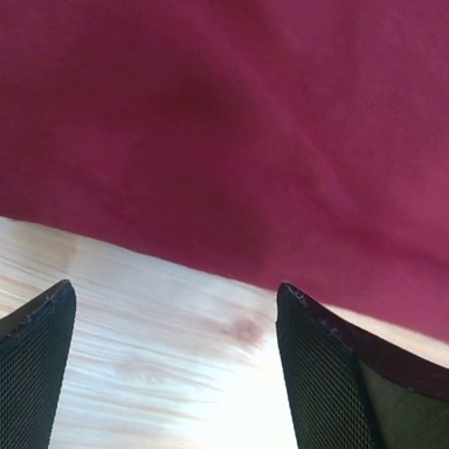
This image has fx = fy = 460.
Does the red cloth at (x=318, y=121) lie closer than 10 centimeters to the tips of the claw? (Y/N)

Y

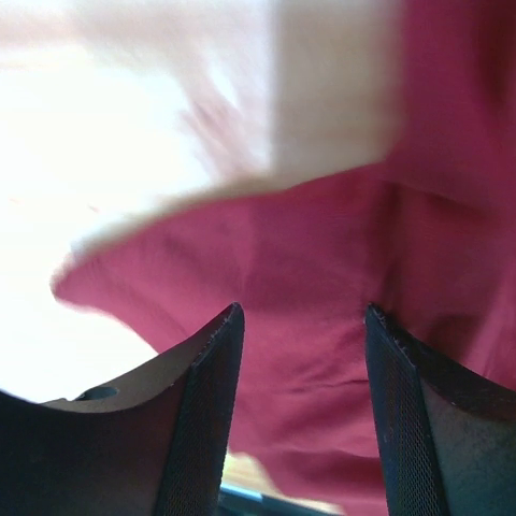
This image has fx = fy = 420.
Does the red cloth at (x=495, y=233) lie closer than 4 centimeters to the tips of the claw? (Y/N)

N

